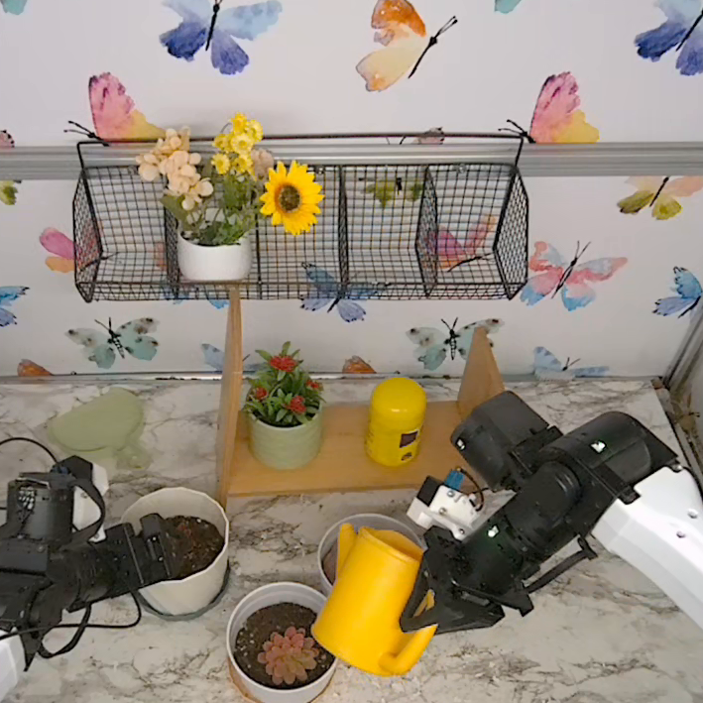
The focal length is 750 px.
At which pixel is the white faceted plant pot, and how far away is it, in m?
(194, 526), 0.961 m
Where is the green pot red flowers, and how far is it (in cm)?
(284, 403), 93.8 cm
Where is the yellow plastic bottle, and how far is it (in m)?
(398, 406), 0.960 m
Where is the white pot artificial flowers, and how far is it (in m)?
(214, 208), 0.957 m
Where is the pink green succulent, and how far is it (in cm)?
(287, 655), 82.4 cm
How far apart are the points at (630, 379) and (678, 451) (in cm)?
16.5
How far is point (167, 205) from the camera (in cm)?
88.4
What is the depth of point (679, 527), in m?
0.49
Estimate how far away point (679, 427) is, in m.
1.20
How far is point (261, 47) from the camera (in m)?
0.87
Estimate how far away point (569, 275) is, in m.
1.12
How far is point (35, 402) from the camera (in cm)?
121.6
